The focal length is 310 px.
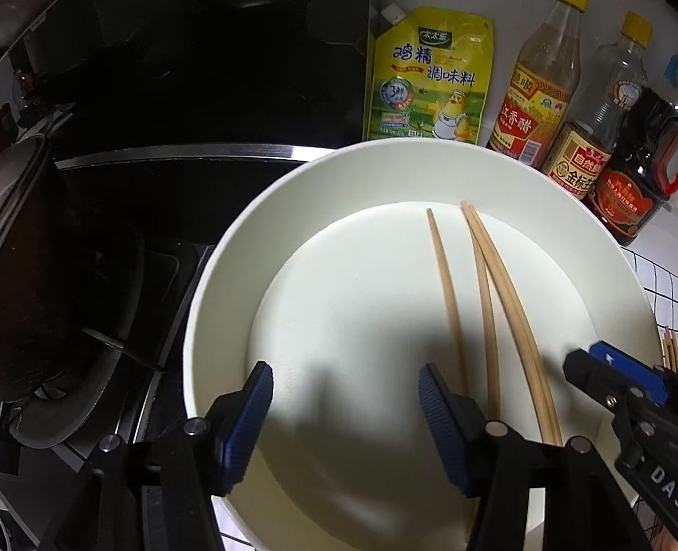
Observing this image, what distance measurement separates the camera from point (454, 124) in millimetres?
285

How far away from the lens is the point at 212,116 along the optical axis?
0.295 m

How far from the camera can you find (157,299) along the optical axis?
0.219 metres

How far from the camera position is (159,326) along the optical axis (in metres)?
0.208

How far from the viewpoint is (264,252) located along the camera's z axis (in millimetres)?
185

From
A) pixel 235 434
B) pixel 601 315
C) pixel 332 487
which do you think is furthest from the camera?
pixel 601 315

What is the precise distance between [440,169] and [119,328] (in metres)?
0.255

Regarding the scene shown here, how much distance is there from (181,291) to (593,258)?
1.078ft

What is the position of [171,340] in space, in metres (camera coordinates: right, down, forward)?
(-0.127, 0.048, 0.204)

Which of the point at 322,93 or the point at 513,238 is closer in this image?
the point at 513,238

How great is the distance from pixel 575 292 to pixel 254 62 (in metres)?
0.353

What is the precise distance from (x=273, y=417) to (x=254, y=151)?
28.1 cm

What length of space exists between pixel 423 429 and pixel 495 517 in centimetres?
11.9

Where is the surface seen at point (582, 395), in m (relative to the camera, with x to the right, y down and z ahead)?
(0.173, 0.083, 0.155)

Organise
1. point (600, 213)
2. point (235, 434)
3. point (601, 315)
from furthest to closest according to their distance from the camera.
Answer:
point (600, 213) → point (601, 315) → point (235, 434)

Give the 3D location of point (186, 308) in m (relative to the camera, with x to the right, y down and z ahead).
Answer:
(-0.119, 0.025, 0.218)

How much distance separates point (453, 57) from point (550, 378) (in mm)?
308

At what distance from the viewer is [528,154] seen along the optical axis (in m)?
0.254

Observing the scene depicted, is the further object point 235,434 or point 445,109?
point 445,109

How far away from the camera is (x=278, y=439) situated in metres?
0.151

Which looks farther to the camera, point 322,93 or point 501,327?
point 322,93

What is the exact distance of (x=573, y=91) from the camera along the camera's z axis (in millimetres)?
185

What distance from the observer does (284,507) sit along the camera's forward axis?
0.121m
